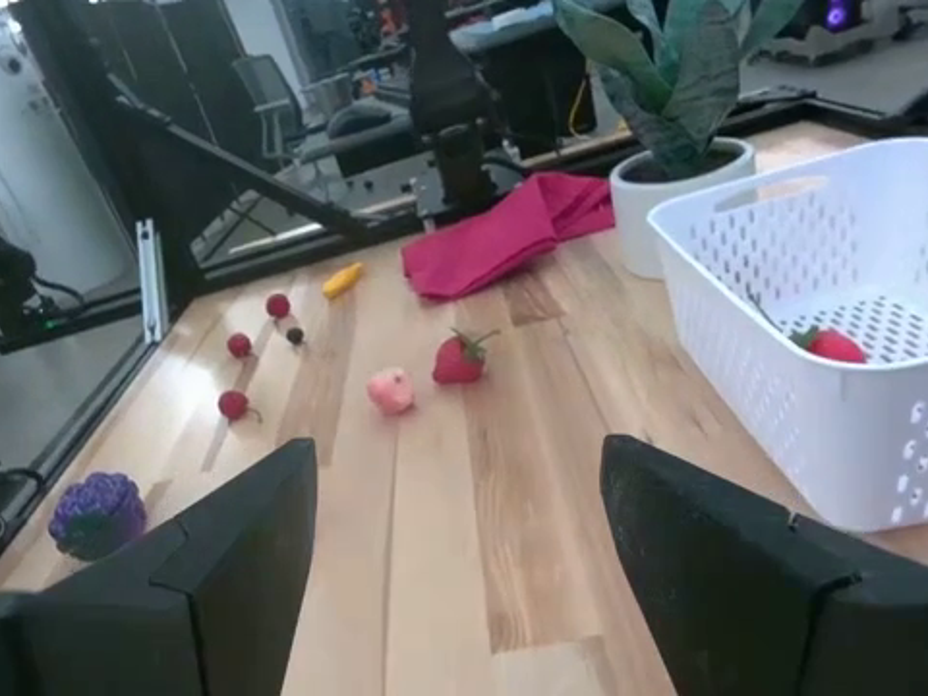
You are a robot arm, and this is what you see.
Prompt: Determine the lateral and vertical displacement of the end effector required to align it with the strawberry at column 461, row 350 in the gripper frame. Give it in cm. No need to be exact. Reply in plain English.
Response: It's 3 centimetres to the right and 9 centimetres down in the gripper's frame.

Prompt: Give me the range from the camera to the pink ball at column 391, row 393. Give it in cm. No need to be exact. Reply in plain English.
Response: The pink ball at column 391, row 393 sits about 41 centimetres away.

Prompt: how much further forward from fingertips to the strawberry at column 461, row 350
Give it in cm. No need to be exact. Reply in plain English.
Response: 30 centimetres from the fingertips.

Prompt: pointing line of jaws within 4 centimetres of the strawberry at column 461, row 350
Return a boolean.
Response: false

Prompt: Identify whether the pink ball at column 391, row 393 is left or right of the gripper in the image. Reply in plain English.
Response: Confirmed: left.

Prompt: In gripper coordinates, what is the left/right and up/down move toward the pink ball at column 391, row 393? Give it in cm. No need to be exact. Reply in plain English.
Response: To line the gripper up with the pink ball at column 391, row 393 in its own frame, it should move 2 centimetres to the left and 11 centimetres down.

